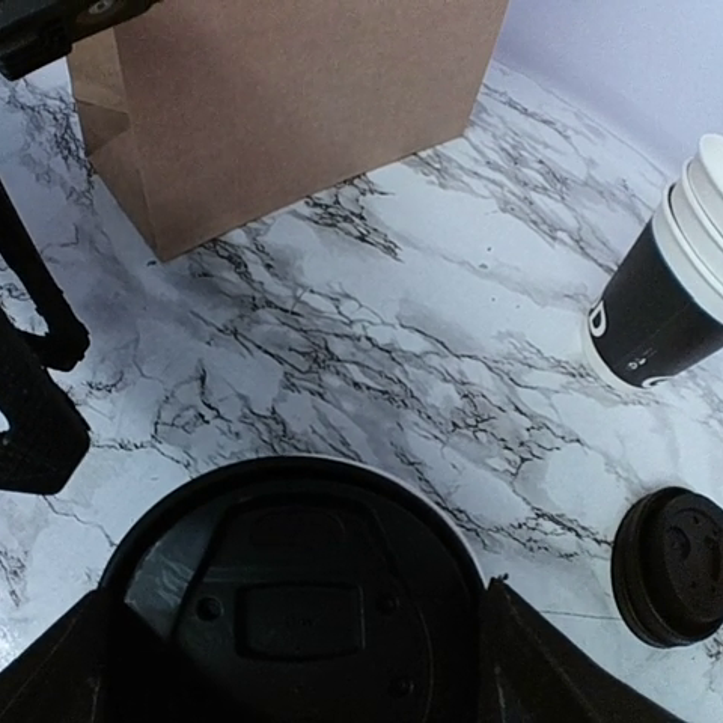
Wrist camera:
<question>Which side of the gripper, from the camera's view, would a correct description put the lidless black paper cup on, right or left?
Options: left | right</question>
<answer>right</answer>
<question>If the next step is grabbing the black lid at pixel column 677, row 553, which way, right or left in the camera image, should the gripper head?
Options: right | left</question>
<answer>right</answer>
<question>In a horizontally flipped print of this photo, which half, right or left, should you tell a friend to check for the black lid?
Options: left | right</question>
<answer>left</answer>
